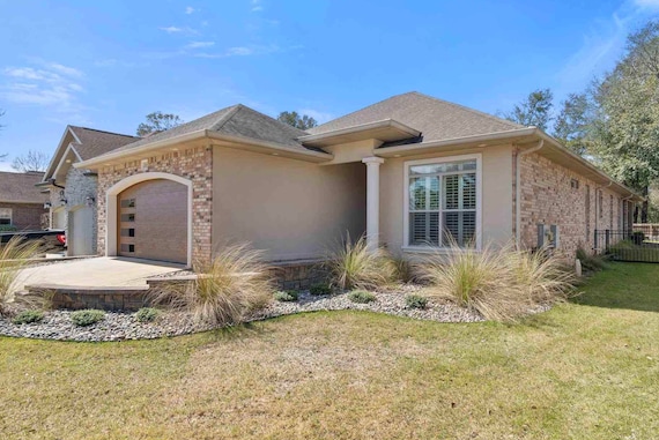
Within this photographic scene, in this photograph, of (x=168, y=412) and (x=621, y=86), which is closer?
(x=168, y=412)

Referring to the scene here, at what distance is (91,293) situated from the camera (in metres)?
6.57

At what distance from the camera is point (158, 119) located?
39.9 meters

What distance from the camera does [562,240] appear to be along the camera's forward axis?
11.3 metres

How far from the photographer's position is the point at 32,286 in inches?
268

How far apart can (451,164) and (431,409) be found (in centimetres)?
672

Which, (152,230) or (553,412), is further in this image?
(152,230)

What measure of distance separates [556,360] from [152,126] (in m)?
42.4

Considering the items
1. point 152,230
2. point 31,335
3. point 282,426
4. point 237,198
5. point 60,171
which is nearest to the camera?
point 282,426

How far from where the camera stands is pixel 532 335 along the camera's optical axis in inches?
210

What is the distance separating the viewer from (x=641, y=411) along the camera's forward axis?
3.31 metres

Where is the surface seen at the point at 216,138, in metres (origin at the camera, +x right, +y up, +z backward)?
(-2.26, 1.65, -7.74)

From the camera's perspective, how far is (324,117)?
36.6 m

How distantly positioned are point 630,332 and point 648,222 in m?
37.9

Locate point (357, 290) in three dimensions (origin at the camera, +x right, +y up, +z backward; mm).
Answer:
(542, -1359, -7526)

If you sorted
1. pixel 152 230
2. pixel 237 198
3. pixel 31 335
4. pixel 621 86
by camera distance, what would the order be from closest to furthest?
1. pixel 31 335
2. pixel 237 198
3. pixel 152 230
4. pixel 621 86

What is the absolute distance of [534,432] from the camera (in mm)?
3043

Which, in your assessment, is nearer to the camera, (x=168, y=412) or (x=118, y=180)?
(x=168, y=412)

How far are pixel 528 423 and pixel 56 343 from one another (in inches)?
221

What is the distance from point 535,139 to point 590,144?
71.7 ft

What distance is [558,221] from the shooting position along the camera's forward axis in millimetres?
10969

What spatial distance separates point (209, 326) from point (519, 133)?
257 inches

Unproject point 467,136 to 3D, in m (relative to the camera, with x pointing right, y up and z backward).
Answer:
(2.85, 1.73, -8.09)
